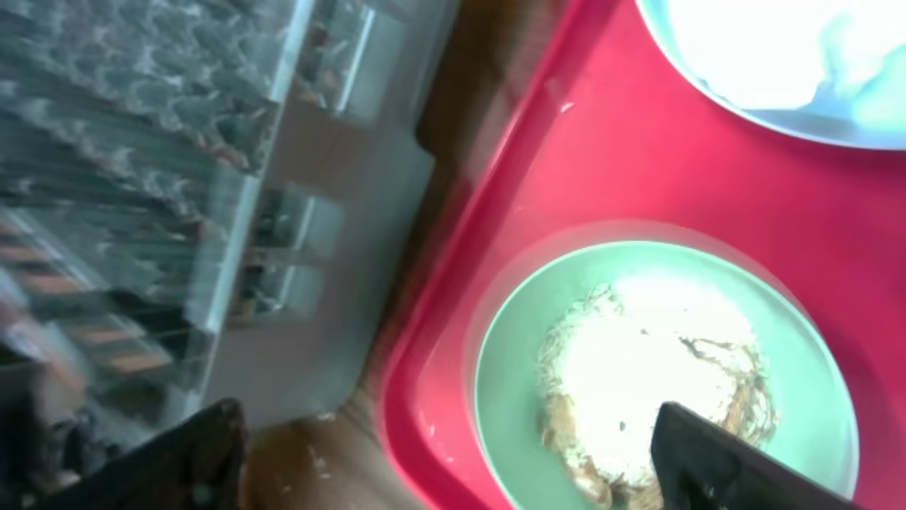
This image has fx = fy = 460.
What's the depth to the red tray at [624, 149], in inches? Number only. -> 8.2
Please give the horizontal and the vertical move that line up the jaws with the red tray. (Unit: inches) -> 3.1 to the right; 1.1 up
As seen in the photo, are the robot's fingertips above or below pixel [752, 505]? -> above
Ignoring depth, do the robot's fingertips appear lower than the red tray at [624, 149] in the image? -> yes
